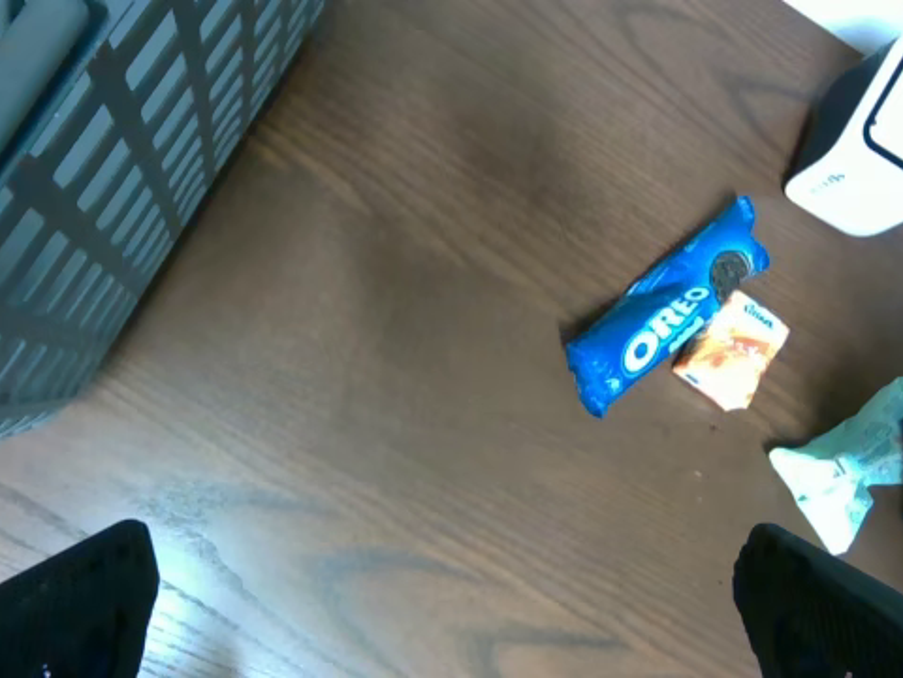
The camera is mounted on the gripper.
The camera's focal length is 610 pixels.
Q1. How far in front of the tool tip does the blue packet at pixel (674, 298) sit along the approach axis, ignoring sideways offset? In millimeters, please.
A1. 314 mm

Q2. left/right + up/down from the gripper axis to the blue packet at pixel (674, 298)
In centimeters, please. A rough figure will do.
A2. right by 16 cm and down by 8 cm

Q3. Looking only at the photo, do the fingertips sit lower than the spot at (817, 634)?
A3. no

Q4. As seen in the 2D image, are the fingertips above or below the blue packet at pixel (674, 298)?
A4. below

